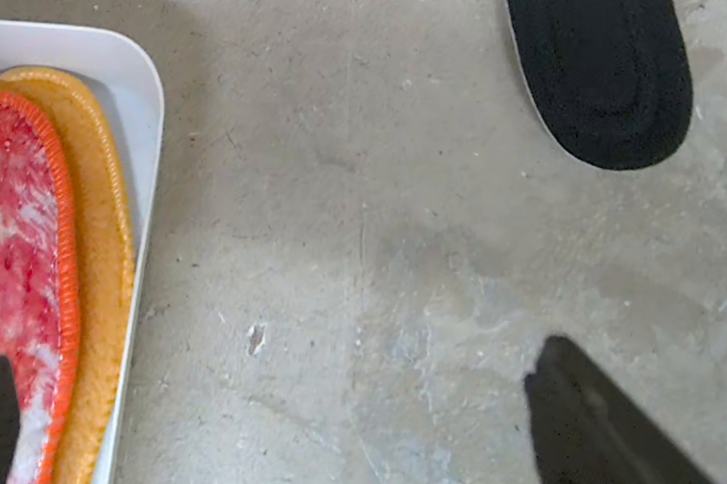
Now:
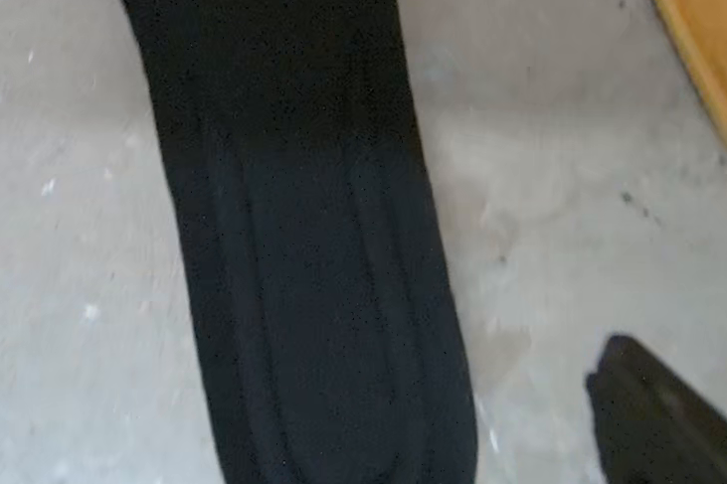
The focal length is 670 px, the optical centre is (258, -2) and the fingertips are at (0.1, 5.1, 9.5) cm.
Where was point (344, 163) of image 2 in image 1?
out of view
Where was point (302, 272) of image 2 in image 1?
out of view
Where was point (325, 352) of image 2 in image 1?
[589, 29]
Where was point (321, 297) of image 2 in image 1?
out of view
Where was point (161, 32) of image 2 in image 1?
out of view
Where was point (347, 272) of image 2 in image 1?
out of view
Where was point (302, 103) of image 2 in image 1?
out of view
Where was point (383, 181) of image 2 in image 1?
out of view
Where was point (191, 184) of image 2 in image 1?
out of view
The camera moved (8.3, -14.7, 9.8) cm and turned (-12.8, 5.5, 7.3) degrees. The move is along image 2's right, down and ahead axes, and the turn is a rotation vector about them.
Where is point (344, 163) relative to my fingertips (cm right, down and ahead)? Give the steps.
Same point in image 1: out of view, so can't triangulate
Depth by eye ≈ 17.6 cm
Right of the camera ≈ 2.2 cm
Down from the camera ≈ 4.0 cm
From the fingertips = (right, down, depth) − fingertips = (2.2, 4.0, 17.6) − (0.1, 5.1, 9.5) = (2.1, -1.1, 8.1) cm
Between the fingers? no
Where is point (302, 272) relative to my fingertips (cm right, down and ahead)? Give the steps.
Same point in image 1: out of view, so can't triangulate
Depth by eye ≈ 17.2 cm
Right of the camera ≈ 1.1 cm
Down from the camera ≈ 6.6 cm
From the fingertips = (right, down, depth) − fingertips = (1.1, 6.6, 17.2) − (0.1, 5.1, 9.5) = (1.0, 1.5, 7.7) cm
Between the fingers? no
